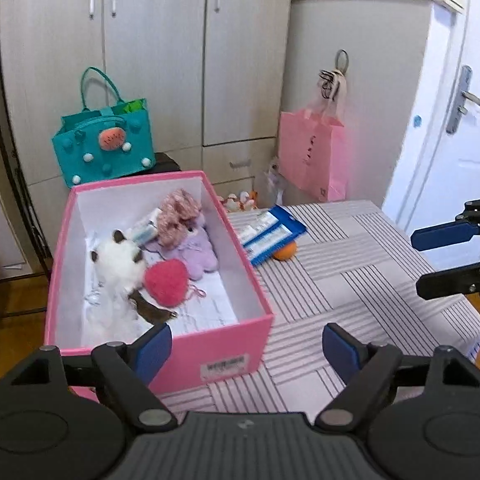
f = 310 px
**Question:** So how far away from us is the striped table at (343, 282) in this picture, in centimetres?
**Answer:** 47.0

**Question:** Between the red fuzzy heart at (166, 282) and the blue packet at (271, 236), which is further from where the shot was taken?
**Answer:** blue packet

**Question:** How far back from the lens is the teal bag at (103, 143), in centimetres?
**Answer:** 77.8

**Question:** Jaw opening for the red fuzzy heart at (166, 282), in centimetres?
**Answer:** 6.0

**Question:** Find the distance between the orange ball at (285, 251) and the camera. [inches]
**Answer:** 18.7

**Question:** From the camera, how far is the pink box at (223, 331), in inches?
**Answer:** 10.1

